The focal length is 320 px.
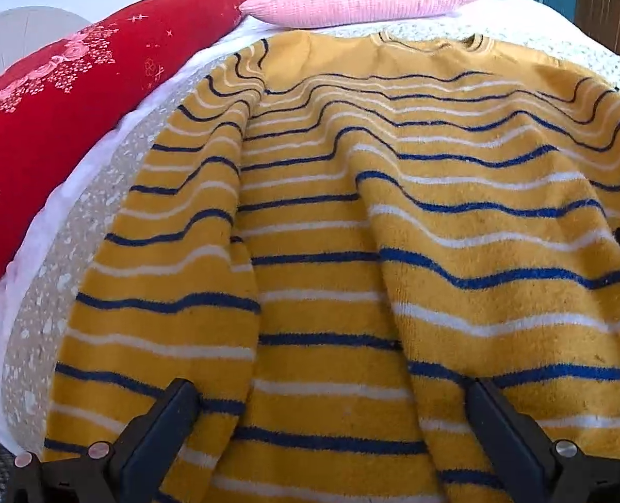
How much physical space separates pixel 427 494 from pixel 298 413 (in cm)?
5.3

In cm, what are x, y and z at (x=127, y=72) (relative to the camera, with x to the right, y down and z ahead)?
(-29.7, -29.8, 39.3)

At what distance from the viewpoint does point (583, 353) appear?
0.079 m

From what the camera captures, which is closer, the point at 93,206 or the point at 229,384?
the point at 229,384

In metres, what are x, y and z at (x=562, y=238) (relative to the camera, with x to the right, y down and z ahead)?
(0.117, -0.010, 0.114)

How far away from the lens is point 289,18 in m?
0.447

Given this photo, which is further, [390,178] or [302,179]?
[302,179]

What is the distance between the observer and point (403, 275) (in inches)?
4.61

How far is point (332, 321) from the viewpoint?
0.400 ft

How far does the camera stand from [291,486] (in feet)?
0.279

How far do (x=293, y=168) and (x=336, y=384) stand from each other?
13.1 cm

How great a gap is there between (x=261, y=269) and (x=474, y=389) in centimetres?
10.5

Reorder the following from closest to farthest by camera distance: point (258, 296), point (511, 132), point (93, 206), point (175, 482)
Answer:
1. point (175, 482)
2. point (258, 296)
3. point (511, 132)
4. point (93, 206)

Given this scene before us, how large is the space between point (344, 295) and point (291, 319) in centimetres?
2.4

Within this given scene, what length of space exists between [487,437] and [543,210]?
0.376 ft

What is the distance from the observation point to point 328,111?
0.211m

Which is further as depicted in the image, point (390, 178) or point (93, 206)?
point (93, 206)

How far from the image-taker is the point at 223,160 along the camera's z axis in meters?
0.175

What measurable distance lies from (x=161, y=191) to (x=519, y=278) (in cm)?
20.5

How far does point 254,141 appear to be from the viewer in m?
0.225

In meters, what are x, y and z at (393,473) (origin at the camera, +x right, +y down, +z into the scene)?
(0.026, 0.070, 0.080)

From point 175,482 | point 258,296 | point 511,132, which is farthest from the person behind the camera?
point 511,132

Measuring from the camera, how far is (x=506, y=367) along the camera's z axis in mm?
91
